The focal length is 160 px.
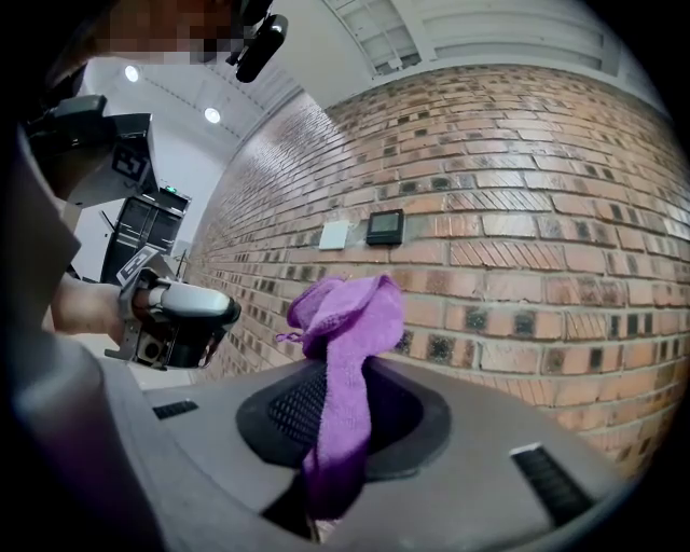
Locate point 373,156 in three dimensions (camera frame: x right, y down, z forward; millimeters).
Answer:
(93, -399, 478)

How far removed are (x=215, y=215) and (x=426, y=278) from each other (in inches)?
118.25

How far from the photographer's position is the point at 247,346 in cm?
61.1

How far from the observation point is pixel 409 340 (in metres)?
0.289

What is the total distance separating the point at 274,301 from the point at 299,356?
22.9cm

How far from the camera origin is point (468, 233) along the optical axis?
27.4cm

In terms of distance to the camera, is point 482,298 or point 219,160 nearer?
point 482,298

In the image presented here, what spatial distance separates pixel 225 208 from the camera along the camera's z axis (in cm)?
162.5

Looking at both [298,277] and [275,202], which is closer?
[298,277]

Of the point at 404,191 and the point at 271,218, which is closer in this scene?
the point at 404,191

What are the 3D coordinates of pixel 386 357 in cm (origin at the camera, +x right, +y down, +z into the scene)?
(8.1, 16.7, 30.2)

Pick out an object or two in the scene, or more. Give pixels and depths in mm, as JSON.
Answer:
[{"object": "dark control panel", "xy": [385, 225], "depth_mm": 375}, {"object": "white blank plate", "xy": [334, 235], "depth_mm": 468}]

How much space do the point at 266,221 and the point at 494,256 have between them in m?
0.909

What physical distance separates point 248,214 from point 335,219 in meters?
0.862

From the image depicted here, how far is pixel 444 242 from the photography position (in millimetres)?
298

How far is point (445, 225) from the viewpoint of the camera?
0.304m

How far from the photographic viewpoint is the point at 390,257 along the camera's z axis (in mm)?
359

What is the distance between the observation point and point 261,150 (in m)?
1.534
